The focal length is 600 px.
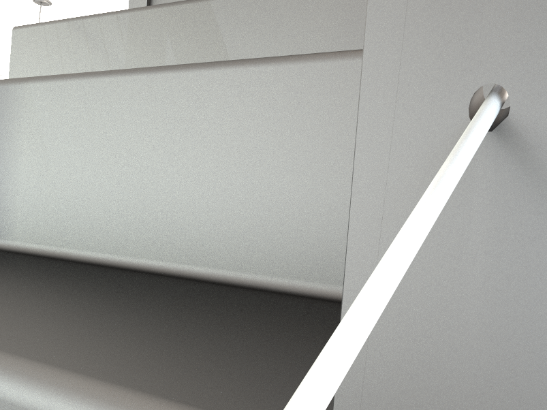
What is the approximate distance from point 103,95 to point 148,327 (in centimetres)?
32

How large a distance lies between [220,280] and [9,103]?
1.00ft

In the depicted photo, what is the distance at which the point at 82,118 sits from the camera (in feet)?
1.75

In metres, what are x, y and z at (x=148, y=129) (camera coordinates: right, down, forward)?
(-0.10, -0.06, 0.49)

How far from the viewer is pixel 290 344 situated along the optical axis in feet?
0.76

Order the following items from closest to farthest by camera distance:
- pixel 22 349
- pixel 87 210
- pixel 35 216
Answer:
pixel 22 349, pixel 87 210, pixel 35 216

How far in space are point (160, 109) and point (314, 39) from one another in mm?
279

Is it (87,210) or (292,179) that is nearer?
(292,179)

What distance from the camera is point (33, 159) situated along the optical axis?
1.86ft

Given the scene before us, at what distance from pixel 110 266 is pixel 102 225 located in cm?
4

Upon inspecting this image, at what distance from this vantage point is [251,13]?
0.75m

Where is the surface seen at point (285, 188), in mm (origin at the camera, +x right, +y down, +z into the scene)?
(8, -11, 418)

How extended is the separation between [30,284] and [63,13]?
3.17m

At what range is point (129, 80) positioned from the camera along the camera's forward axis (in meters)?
0.51

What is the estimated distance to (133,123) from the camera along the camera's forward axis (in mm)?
500

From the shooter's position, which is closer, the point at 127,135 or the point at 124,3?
the point at 127,135

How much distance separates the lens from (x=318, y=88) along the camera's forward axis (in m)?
0.41

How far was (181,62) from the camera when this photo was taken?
807mm

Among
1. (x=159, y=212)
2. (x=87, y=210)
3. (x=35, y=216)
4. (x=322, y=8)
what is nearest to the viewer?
(x=159, y=212)

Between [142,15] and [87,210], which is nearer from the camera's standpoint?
[87,210]

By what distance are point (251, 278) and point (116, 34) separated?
0.58 m

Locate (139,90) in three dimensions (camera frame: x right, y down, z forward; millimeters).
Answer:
(-108, -92, 499)

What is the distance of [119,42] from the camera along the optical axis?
2.86ft
